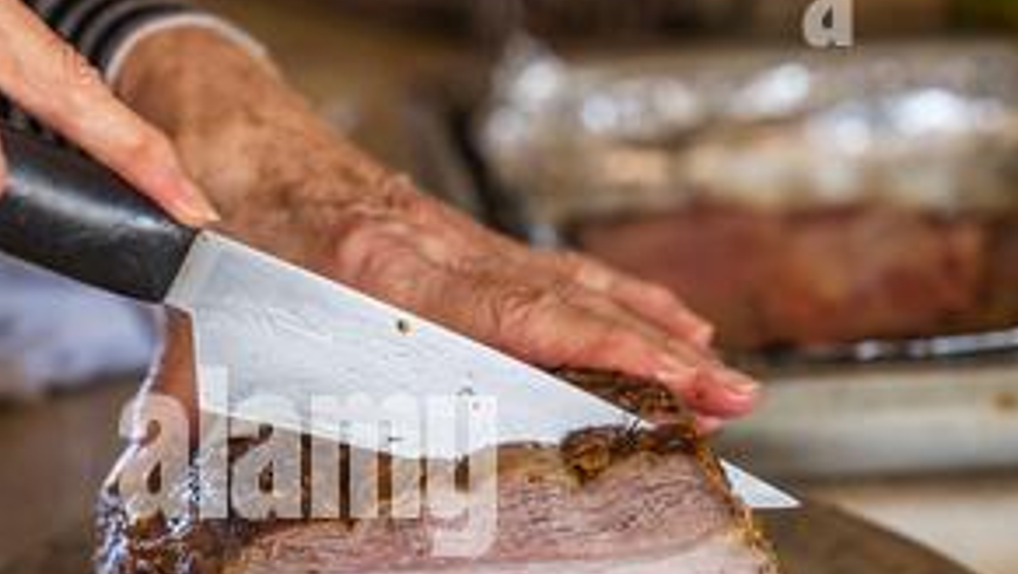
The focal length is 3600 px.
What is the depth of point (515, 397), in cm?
106.0
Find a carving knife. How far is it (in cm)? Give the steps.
Position in the image: (281, 320)
Edges: (1, 201), (792, 502)
Size in pixels = sqrt((792 - 1)^2 + (502 - 201)^2) = 846 px
True size ≈ 24.9 cm
Depth = focal length * true size / size in pixels = 3600 * 24.9 / 846 = 106.0 cm
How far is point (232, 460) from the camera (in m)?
1.075
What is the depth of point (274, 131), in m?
1.239
